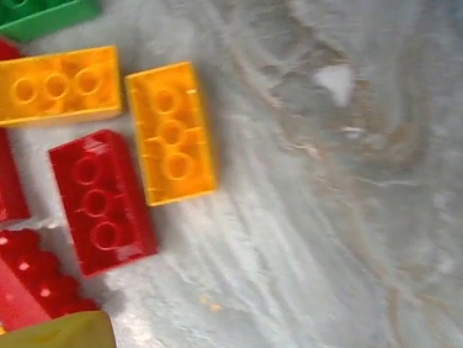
Does the end effector need a leftward or rightward shift to align with the orange-yellow brick seen at column 171, row 133?
[1] left [2] right
Answer: 1
Compute the distance along the gripper's forward axis from the finger tips to the orange-yellow brick seen at column 171, row 133.
[1] 30.5 cm [2] 14.2 cm
Answer: 2
